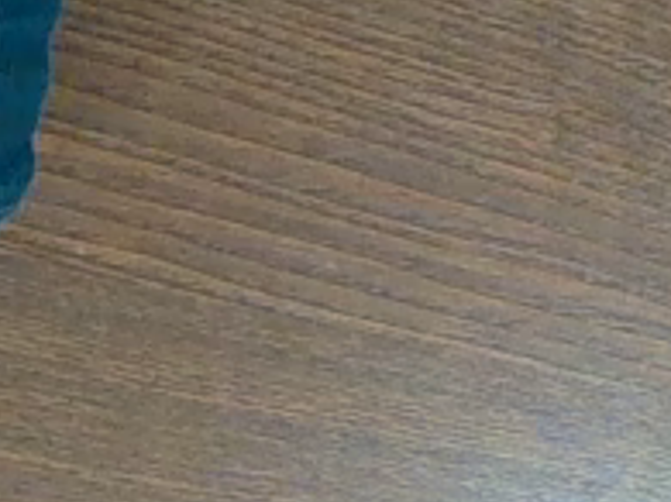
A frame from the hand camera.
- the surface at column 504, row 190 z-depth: 262 mm
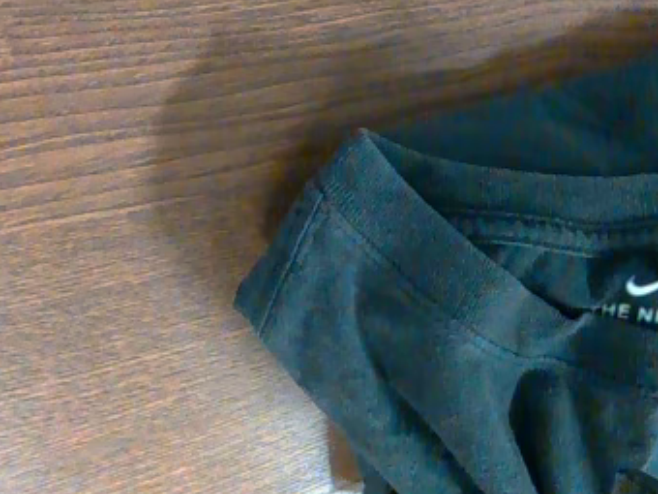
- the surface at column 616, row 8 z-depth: 257 mm
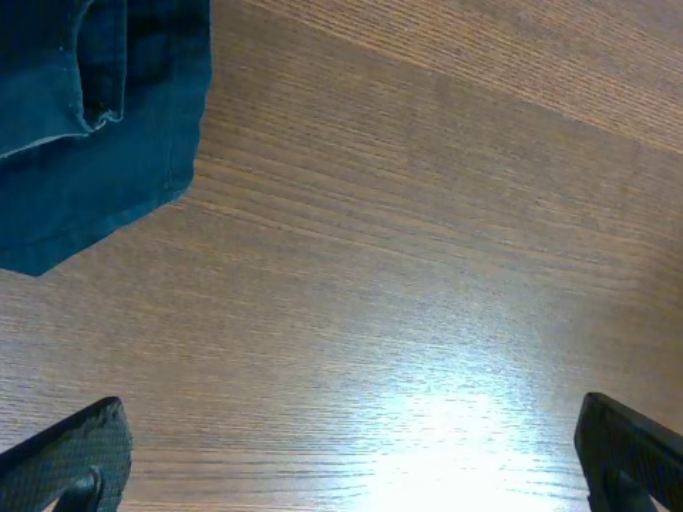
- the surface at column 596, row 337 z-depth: 323 mm
